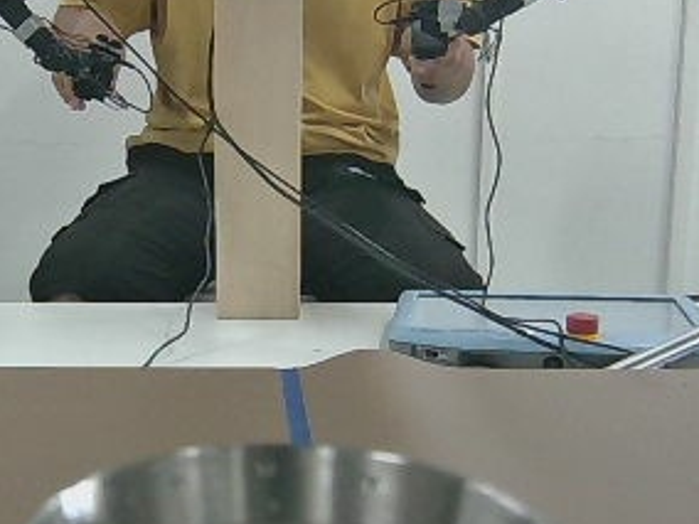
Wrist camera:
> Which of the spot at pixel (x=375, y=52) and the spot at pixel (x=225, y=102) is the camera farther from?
the spot at pixel (x=375, y=52)
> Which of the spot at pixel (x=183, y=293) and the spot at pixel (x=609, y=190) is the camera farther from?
the spot at pixel (x=609, y=190)
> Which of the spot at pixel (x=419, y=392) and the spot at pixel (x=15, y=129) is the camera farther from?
the spot at pixel (x=15, y=129)
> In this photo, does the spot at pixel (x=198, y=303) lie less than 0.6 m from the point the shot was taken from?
no
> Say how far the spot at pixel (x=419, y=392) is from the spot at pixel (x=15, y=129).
2.02 m
